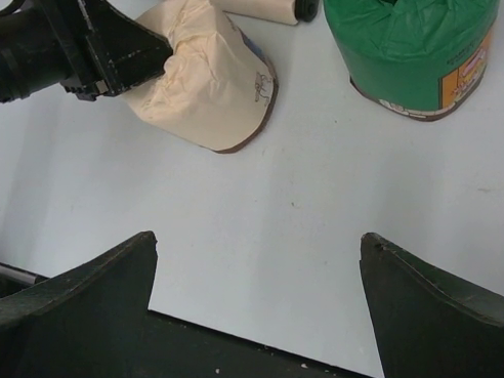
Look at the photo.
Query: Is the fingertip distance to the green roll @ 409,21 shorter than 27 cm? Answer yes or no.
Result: yes
